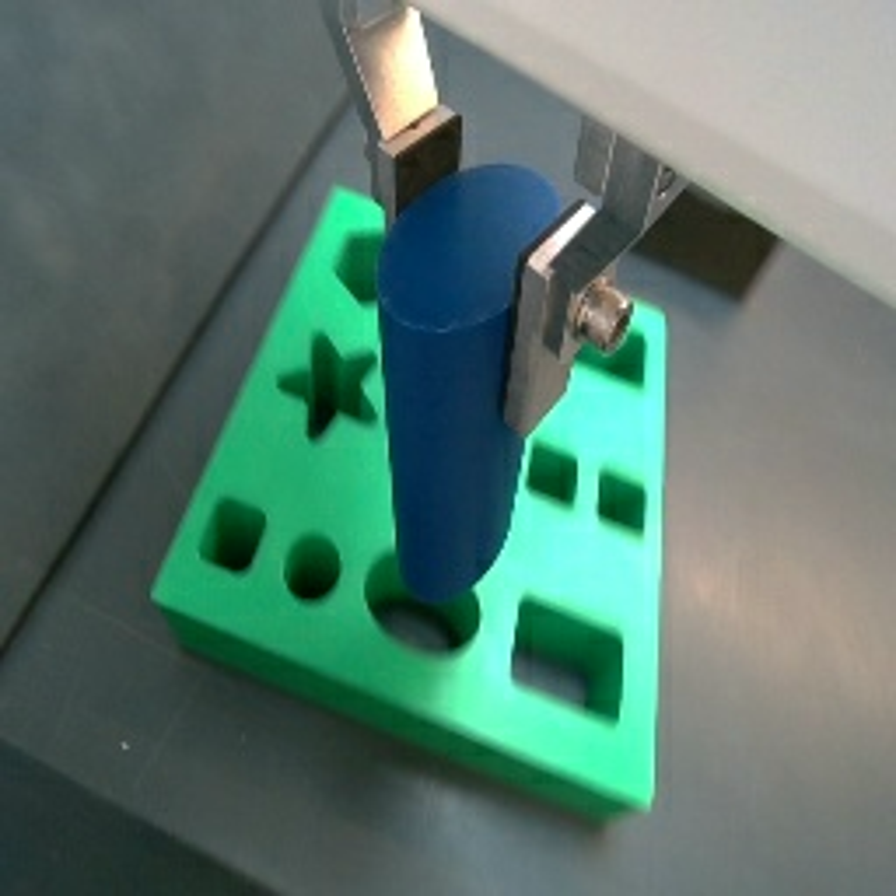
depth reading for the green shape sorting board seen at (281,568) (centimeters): 25.7
